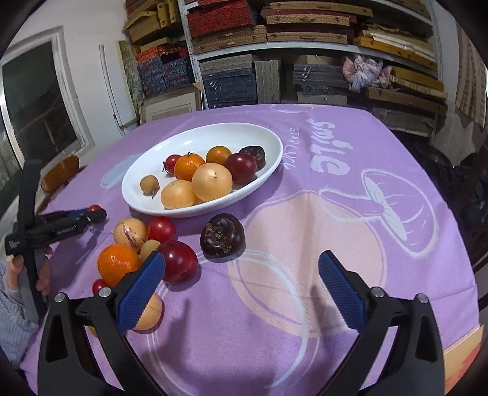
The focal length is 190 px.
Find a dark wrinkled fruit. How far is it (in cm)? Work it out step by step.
Location: (222, 235)
Endpoints: (200, 237), (244, 233)
Size in the image = √((244 − 200)² + (237 − 233)²) = 44 px
Actual size ≈ 4.1 cm
Depth = focal length × actual size ÷ size in the image = 190 × 4.1 ÷ 44 = 17.7 cm
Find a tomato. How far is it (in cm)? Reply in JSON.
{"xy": [161, 230], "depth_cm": 18.4}
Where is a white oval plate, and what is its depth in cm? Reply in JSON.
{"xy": [232, 135], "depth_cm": 34.9}
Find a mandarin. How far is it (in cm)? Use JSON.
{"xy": [117, 260], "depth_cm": 13.8}
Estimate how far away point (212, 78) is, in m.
1.169
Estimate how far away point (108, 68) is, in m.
0.953
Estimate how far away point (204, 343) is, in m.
0.114
